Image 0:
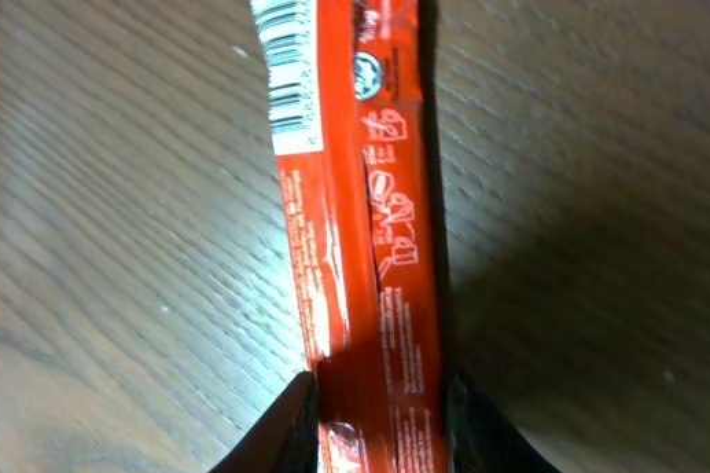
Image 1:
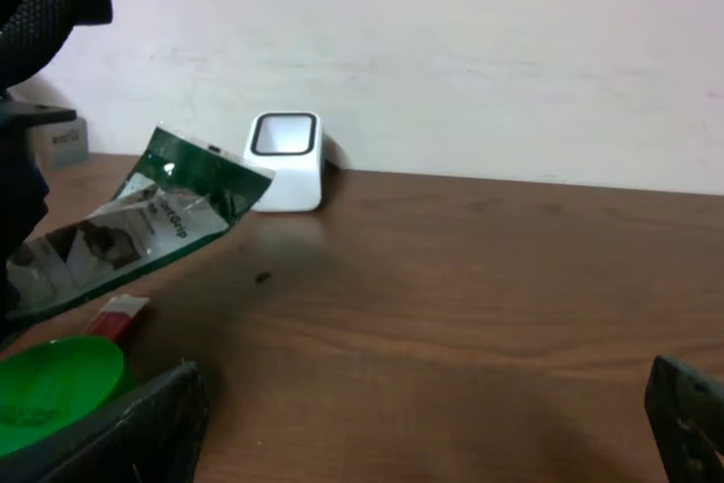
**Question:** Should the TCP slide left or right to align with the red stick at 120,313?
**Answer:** left

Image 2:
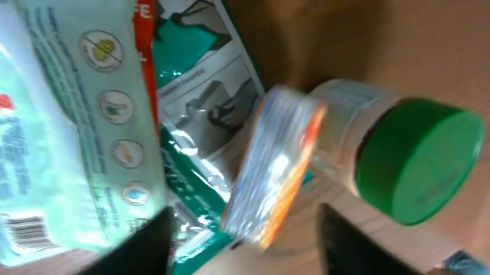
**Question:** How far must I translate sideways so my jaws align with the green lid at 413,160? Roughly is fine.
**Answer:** right 3 inches

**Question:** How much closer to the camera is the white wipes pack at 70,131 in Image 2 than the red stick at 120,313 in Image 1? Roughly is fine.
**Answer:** 10 inches

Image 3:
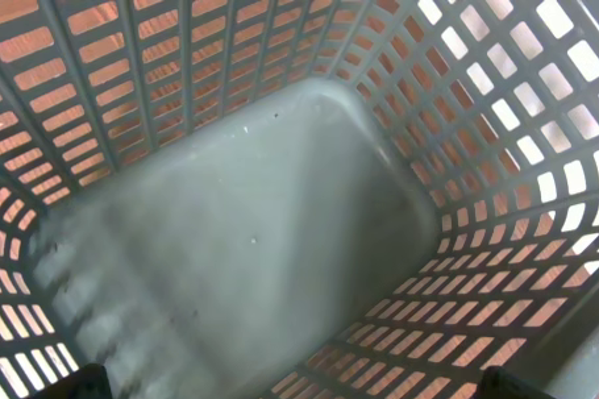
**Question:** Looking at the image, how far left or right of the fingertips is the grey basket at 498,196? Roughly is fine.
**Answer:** right 7 inches

